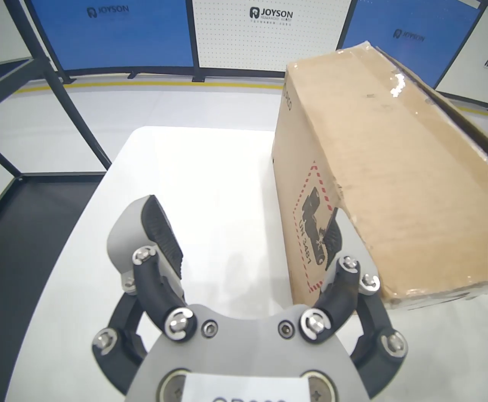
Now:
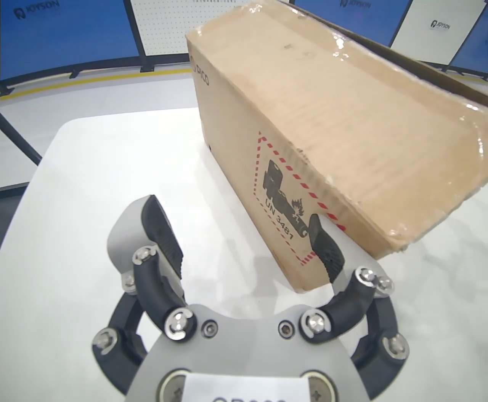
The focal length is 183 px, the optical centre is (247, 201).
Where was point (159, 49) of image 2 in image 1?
[213, 62]
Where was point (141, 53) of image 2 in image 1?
[195, 64]
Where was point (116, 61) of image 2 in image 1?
[172, 68]
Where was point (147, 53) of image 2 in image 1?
[201, 65]
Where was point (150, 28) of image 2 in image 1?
[207, 42]
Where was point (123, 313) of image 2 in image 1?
on the gripper
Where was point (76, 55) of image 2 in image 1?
[137, 59]
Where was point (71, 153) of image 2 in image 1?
[141, 158]
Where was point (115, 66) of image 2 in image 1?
[170, 73]
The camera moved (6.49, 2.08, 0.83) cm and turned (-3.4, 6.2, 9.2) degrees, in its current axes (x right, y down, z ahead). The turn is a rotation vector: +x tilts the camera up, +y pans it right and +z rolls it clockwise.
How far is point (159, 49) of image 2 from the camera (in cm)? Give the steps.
Match in image 1: (213, 62)
Lens distortion: too large to triangulate
Depth ~ 171.7 cm
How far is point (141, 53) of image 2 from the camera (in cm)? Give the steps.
Match in image 1: (195, 64)
Lens distortion: too large to triangulate
Depth ~ 170.7 cm
